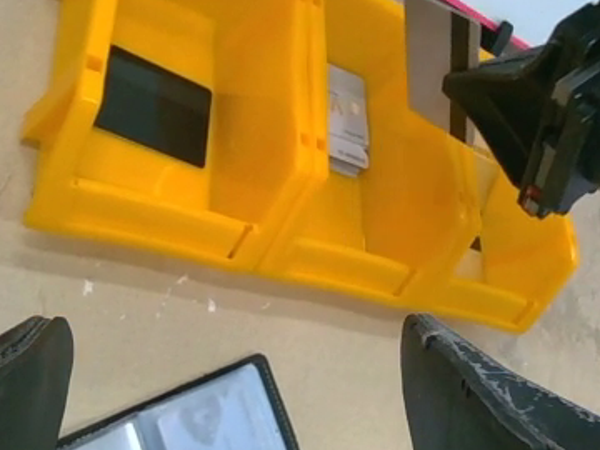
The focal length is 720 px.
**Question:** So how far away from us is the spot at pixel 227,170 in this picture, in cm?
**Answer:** Roughly 39.3 cm from the viewpoint.

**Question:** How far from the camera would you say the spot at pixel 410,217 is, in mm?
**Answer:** Roughly 444 mm.

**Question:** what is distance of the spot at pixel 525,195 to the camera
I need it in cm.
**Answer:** About 34.6 cm.

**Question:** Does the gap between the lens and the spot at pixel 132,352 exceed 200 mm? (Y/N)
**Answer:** Y

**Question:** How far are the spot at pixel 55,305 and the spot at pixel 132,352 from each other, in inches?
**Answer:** ~1.7 in

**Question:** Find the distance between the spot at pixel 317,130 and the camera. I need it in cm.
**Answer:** 36.1 cm or so.

